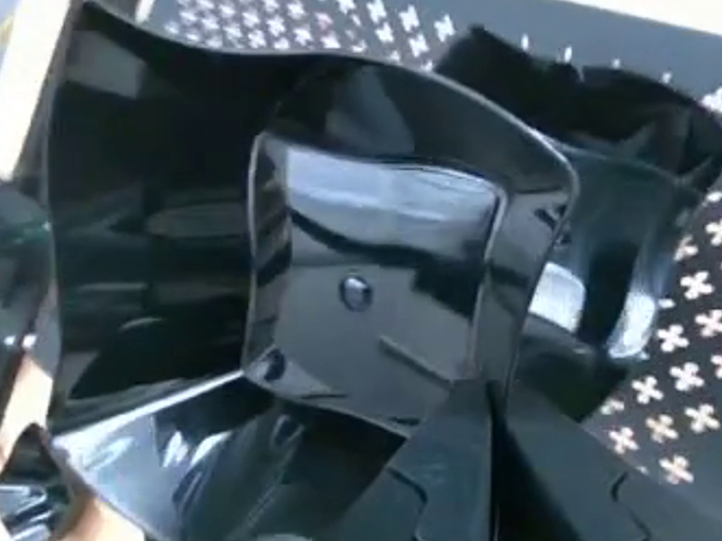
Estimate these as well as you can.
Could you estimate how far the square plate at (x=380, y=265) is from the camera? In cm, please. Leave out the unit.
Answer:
12.1
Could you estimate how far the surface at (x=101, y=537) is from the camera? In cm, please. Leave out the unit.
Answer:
56.6
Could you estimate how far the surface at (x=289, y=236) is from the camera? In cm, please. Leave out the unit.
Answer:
13.0
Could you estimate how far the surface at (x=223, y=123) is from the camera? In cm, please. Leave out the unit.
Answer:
12.5
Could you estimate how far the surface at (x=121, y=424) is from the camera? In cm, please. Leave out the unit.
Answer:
13.3
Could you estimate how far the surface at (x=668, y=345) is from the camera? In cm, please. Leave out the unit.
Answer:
18.3
